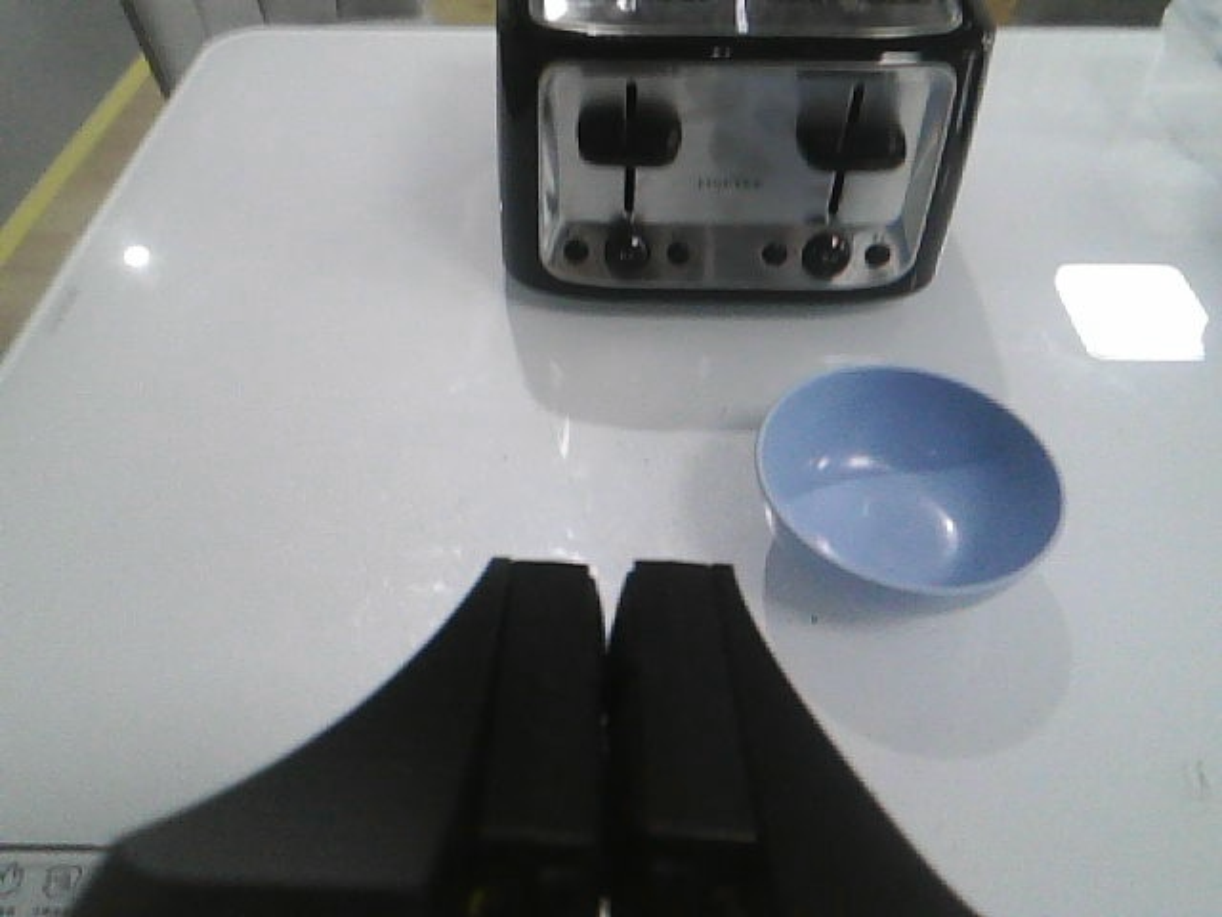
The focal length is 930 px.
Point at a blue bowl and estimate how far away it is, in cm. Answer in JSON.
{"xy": [898, 472], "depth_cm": 47.6}
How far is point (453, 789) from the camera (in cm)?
7.1
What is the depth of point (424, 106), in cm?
74.4
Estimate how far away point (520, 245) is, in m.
0.55
